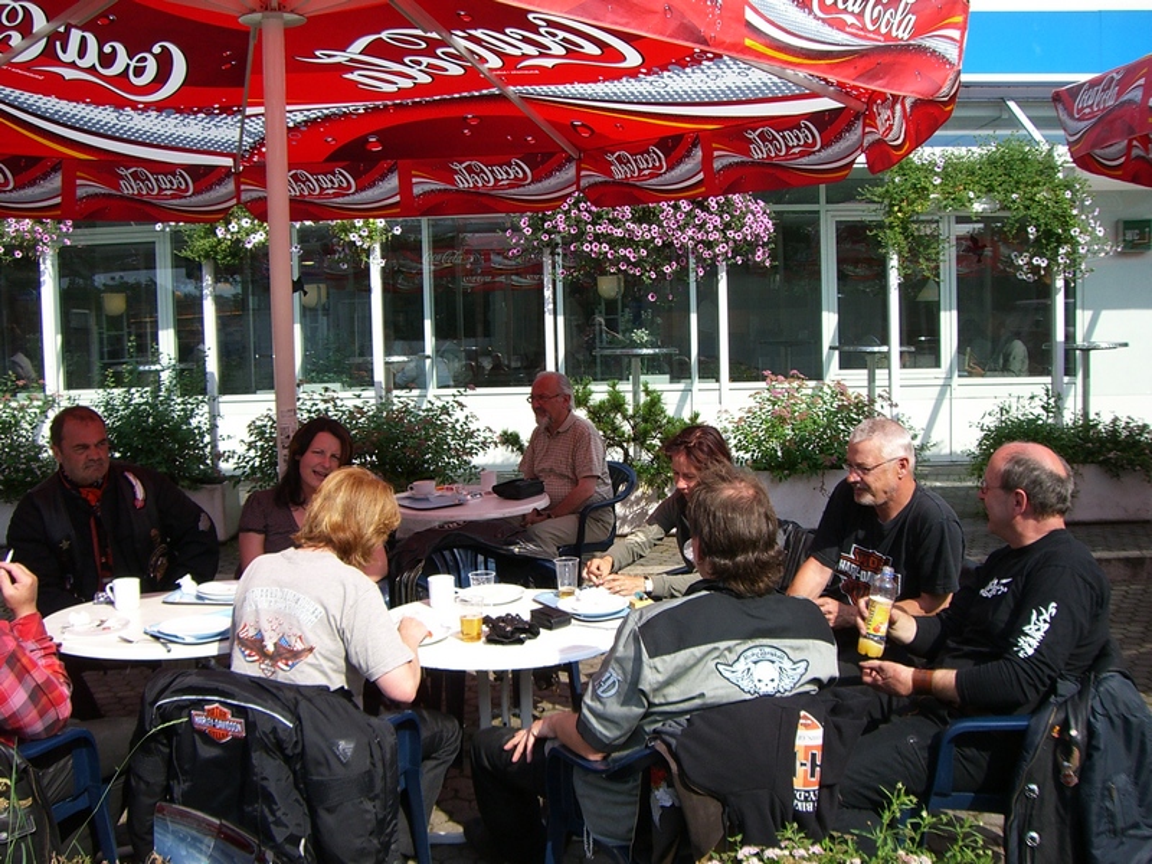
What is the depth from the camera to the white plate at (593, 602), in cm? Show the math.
Edge pixels: (559, 607), (629, 599)
Real span across the view ≈ 21.0 cm
Span in pixels = sqrt((629 - 559)^2 + (607 - 599)^2) = 70 px
Focal length ≈ 1260 px
Distance = focal length * real span / span in pixels = 1260 * 21.0 / 70 = 378.0 cm
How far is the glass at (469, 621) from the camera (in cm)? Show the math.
Edge pixels: (471, 595), (472, 642)
Real span across the view ≈ 12.9 cm
Span in pixels = sqrt((472 - 471)^2 + (642 - 595)^2) = 47 px
Distance = focal length * real span / span in pixels = 1260 * 12.9 / 47 = 345.8 cm
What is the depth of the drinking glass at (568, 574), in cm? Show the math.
Edge pixels: (566, 556), (566, 597)
Real span across the view ≈ 12.8 cm
Span in pixels = 597 - 556 = 41 px
Distance = focal length * real span / span in pixels = 1260 * 12.8 / 41 = 393.4 cm
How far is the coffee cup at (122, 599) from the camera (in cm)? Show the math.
Edge pixels: (124, 577), (124, 615)
Real span across the view ≈ 12.0 cm
Span in pixels = 615 - 577 = 38 px
Distance = focal length * real span / span in pixels = 1260 * 12.0 / 38 = 397.9 cm
